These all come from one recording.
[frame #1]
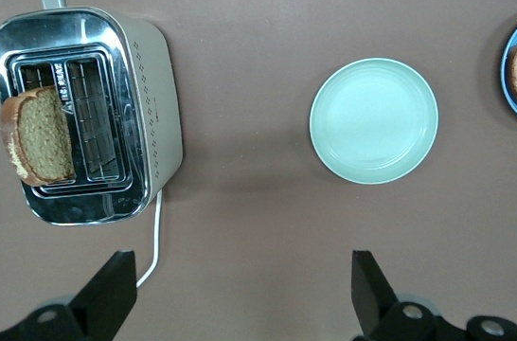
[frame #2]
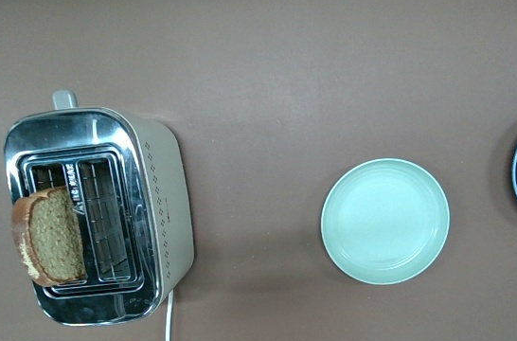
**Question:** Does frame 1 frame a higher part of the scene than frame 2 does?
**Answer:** no

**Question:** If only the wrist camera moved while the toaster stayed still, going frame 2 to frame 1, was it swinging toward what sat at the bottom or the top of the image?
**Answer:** the bottom

